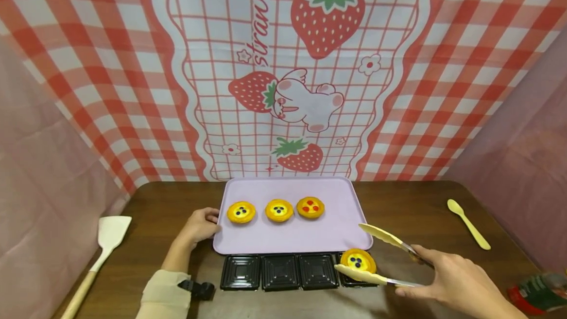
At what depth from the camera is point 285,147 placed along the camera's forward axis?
0.627 metres

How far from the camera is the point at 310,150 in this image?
0.642m

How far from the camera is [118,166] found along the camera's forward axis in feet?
1.943

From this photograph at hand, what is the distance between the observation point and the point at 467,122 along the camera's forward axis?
59.4 centimetres

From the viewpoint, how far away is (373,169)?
707 millimetres

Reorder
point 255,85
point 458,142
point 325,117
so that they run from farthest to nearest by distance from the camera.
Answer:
point 458,142 > point 325,117 > point 255,85

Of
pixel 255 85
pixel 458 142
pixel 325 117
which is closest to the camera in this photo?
pixel 255 85

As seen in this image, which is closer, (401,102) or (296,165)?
(401,102)

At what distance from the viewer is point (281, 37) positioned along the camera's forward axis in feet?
1.364

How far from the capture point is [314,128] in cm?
57.6

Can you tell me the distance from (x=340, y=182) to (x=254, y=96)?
1.251ft

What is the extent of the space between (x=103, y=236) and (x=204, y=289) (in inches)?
11.12

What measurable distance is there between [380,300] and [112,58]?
732mm

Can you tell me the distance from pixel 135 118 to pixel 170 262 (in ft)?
1.183

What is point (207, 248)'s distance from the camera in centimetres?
53.9

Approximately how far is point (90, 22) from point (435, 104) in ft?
2.348

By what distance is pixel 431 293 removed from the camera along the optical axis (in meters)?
0.359

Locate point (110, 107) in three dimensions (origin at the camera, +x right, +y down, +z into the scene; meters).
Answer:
(-0.379, -0.126, 0.517)

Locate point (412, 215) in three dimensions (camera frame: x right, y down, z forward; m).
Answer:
(0.345, 0.165, 0.623)

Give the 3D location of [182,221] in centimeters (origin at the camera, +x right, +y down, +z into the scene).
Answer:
(-26.5, 18.0, 61.1)

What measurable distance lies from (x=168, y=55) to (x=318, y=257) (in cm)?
54.9

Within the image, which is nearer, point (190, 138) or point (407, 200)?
point (190, 138)

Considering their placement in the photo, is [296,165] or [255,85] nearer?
[255,85]
